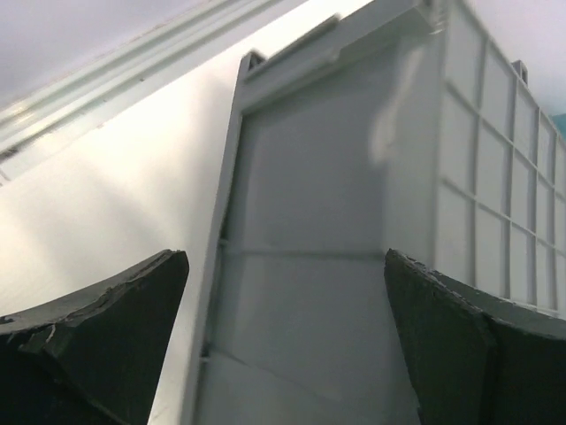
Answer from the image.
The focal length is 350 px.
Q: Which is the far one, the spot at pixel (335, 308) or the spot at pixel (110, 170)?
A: spot at pixel (110, 170)
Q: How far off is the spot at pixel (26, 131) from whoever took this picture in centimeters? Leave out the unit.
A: 32.1
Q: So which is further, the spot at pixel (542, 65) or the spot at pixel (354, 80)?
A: spot at pixel (542, 65)
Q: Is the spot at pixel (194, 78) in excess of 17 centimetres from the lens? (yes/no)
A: Yes
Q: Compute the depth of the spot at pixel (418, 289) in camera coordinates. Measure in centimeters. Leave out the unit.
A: 11.3
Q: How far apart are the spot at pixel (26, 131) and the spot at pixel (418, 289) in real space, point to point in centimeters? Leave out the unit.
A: 36.7
